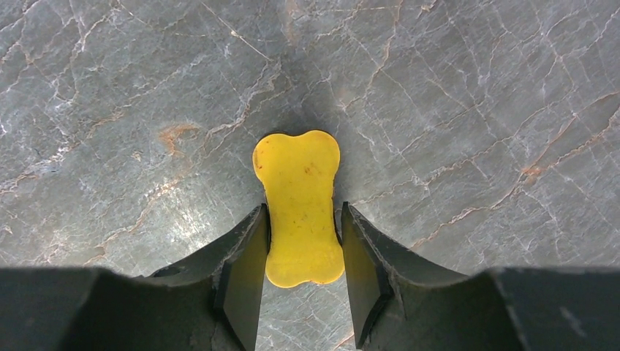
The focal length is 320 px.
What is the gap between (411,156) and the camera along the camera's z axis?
0.16 meters

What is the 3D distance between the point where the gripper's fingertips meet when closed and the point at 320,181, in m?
0.02

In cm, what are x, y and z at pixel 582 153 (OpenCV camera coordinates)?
(14.2, -1.2, 16.2)

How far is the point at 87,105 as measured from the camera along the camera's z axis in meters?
0.14

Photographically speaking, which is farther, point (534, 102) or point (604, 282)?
point (534, 102)

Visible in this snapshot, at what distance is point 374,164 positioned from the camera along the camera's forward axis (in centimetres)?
15.6

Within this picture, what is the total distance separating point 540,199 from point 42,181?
249 mm

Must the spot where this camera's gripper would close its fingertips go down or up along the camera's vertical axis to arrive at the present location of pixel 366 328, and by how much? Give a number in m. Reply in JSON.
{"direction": "down", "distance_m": 0.023}

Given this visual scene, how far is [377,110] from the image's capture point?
0.15 m

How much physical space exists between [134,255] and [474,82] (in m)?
0.19

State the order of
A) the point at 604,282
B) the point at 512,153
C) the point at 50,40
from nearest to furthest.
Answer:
the point at 604,282 < the point at 50,40 < the point at 512,153

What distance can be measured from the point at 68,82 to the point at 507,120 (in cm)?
20.8

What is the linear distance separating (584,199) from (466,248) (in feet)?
0.23

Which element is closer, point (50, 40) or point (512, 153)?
point (50, 40)

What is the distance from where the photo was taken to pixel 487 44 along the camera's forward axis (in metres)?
0.15

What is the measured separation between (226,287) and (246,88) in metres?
0.10

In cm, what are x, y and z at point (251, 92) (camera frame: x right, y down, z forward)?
(-2.6, -3.9, 14.6)

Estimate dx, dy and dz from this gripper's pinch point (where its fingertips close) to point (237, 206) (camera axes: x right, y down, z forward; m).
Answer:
(-0.033, -0.002, 0.006)

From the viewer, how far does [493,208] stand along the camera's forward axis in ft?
0.54

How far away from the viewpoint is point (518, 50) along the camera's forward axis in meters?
0.15

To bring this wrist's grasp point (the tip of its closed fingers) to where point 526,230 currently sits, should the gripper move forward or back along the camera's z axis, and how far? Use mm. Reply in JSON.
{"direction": "forward", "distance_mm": 19}

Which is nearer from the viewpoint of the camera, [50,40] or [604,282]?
[604,282]

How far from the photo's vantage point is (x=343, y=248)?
5.30 inches

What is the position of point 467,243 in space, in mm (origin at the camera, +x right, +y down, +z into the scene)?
(85, 36, 168)

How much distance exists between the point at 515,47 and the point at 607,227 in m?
0.11

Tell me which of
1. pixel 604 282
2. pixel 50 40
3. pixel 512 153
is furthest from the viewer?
pixel 512 153

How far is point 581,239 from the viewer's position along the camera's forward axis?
0.17 meters
